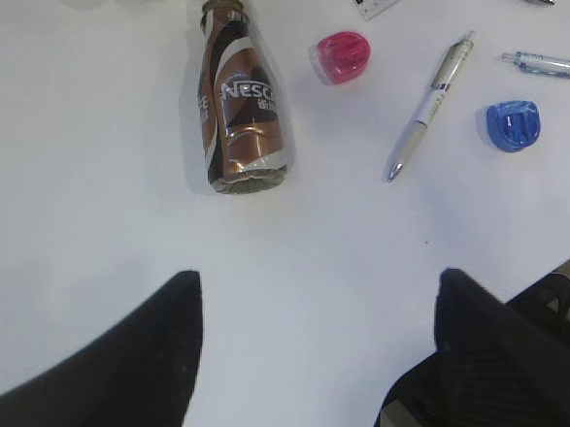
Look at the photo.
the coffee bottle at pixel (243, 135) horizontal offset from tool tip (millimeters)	left 51
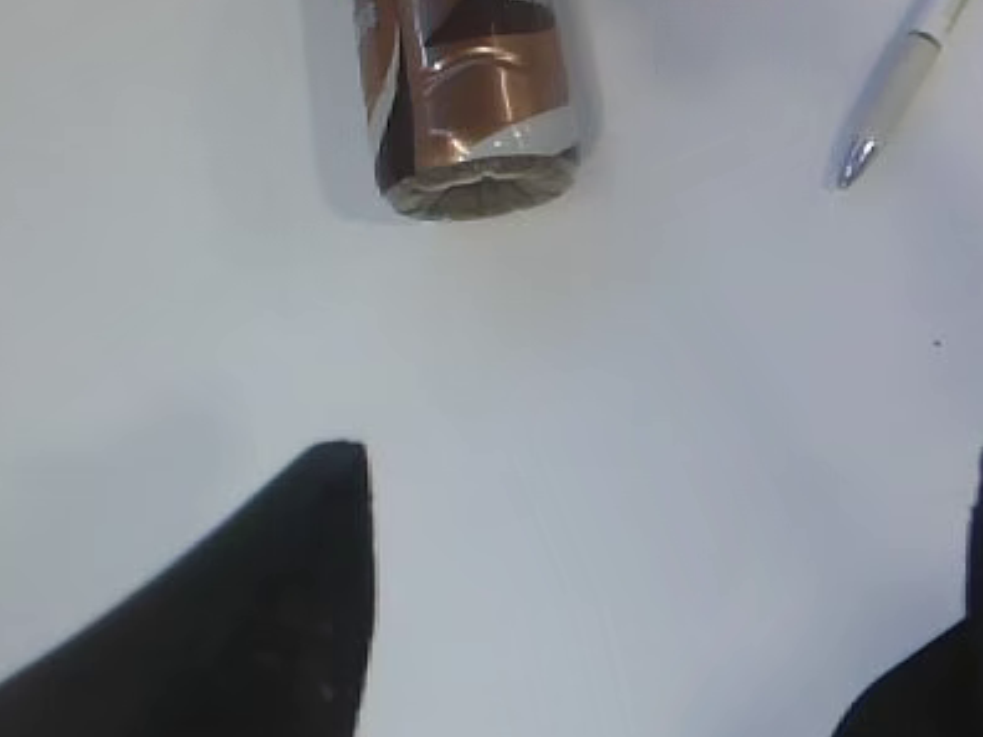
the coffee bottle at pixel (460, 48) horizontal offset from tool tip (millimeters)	left 55
